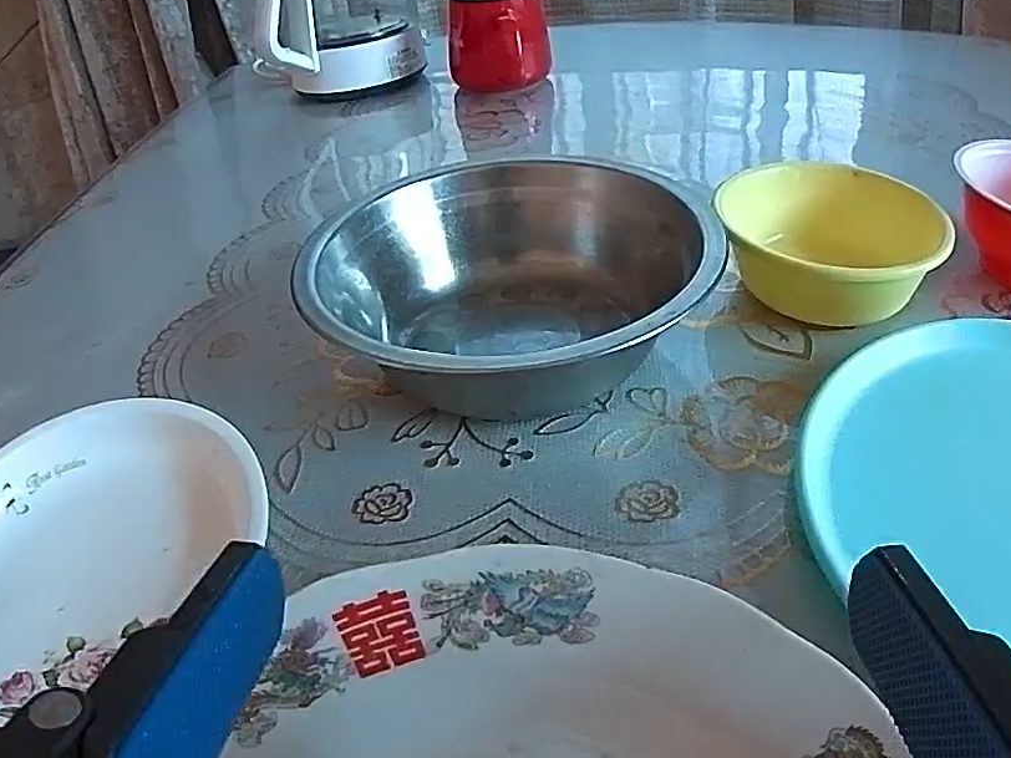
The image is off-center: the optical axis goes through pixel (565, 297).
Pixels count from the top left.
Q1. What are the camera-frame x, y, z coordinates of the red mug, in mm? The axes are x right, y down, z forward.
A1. (-56, -248, 600)

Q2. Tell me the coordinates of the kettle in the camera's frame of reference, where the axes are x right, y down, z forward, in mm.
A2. (-209, -281, 644)

